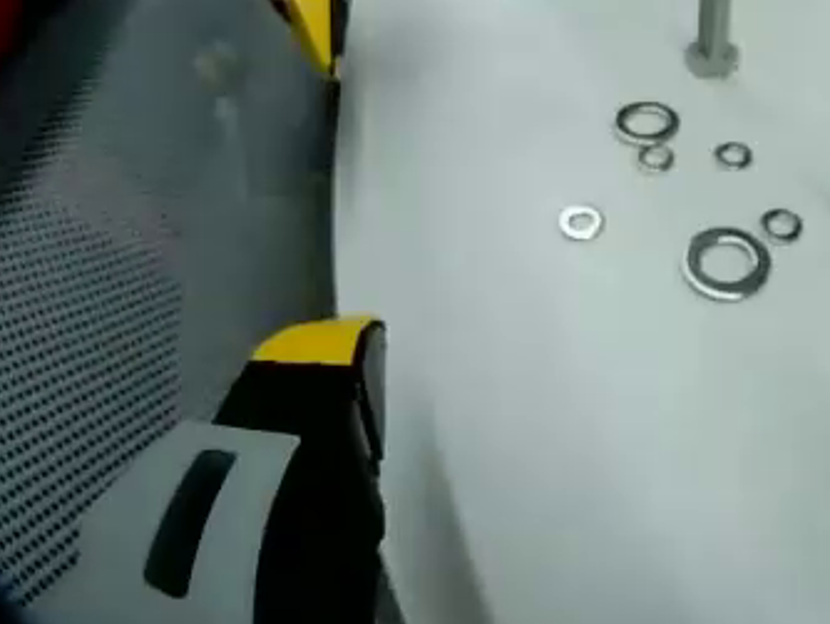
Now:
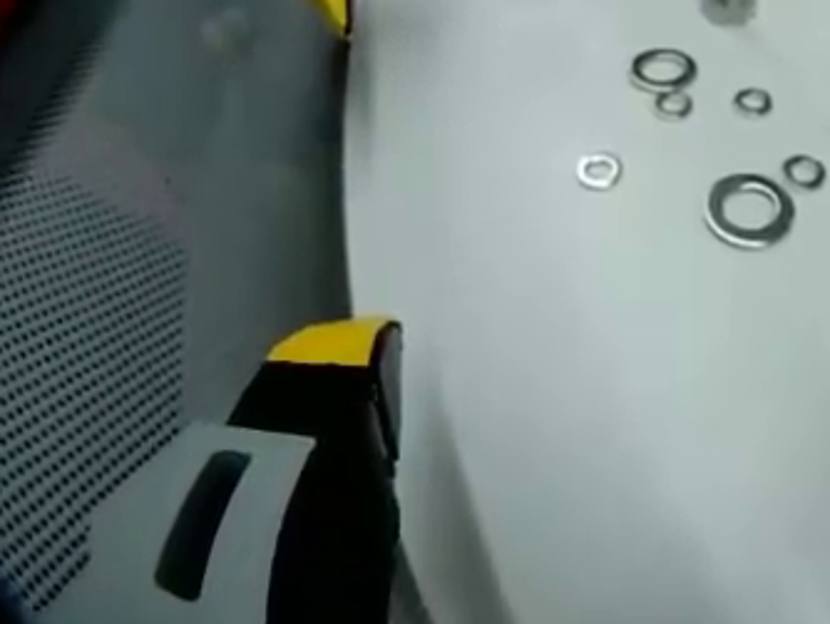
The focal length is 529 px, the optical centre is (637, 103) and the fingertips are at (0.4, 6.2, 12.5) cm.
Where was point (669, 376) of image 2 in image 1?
[649, 422]
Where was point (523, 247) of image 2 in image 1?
[507, 294]
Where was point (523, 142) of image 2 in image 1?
[507, 192]
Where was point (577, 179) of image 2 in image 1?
[560, 231]
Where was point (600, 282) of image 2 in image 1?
[582, 331]
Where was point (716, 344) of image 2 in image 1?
[695, 392]
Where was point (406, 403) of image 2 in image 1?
[390, 406]
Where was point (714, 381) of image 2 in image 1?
[693, 428]
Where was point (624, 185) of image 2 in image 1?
[606, 237]
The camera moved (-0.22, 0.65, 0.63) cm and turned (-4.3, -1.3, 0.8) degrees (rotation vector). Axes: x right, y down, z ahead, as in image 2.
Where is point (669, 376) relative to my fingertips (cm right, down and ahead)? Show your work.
In image 1: (649, 422)
Lens distortion: too large to triangulate
Depth by eye: about 15.2 cm
Right of the camera: about 1.0 cm
Down from the camera: about 8.7 cm
Offset = (right, down, depth) - fingertips = (1.0, 8.7, 15.2) - (0.4, 6.2, 12.5) = (0.6, 2.5, 2.7) cm
Between the fingers? no
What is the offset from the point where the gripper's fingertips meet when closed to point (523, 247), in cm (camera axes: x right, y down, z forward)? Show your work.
In image 1: (507, 294)
Lens distortion: small
Without the rotation = (507, 294) rotated by (4.3, 1.3, -0.8) degrees = (525, 251)
Parallax in y = 251 - 247 = 4 px, too small to triangulate
Depth by eye: about 19.4 cm
Right of the camera: about -4.4 cm
Down from the camera: about 5.5 cm
Offset = (right, down, depth) - fingertips = (-4.4, 5.5, 19.4) - (0.4, 6.2, 12.5) = (-4.8, -0.7, 6.9) cm
Between the fingers? no
